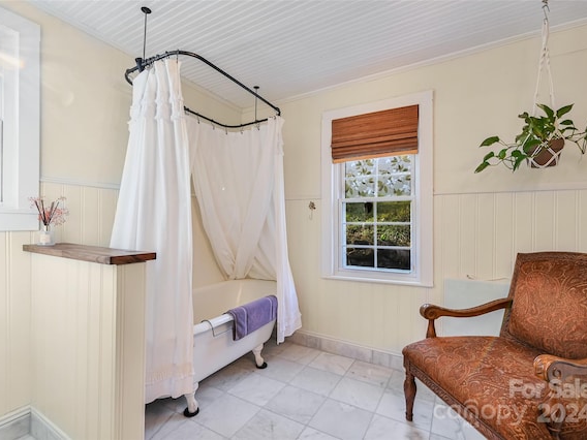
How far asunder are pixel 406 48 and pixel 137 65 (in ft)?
6.19

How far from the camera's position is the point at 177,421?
174 cm

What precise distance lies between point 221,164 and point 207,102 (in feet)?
2.15

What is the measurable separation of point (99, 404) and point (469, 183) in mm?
2642

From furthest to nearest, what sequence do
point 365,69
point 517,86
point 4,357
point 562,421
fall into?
point 365,69
point 517,86
point 4,357
point 562,421

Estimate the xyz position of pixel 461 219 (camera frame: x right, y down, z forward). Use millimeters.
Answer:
(1282, -3, 2235)

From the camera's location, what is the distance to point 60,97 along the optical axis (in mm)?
1771

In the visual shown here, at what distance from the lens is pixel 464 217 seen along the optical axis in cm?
222

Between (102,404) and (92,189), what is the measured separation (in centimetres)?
133

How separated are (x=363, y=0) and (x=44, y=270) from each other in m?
2.40

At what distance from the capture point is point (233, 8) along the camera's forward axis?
174 cm

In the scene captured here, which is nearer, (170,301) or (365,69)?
(170,301)

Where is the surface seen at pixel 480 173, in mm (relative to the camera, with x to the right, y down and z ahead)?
(1373, -347, 2160)

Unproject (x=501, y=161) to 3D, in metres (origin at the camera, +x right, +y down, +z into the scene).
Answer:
(1.48, -0.42, 2.09)

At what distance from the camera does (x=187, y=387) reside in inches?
65.0

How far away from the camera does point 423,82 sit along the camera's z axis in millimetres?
2371

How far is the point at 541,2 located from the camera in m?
1.74

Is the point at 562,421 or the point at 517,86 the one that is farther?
the point at 517,86

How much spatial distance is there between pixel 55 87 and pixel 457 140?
2.81 m

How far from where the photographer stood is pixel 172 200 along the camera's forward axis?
1666 millimetres

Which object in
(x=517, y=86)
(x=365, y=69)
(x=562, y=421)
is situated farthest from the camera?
(x=365, y=69)

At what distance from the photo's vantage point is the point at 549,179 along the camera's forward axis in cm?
198

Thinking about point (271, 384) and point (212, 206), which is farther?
point (212, 206)
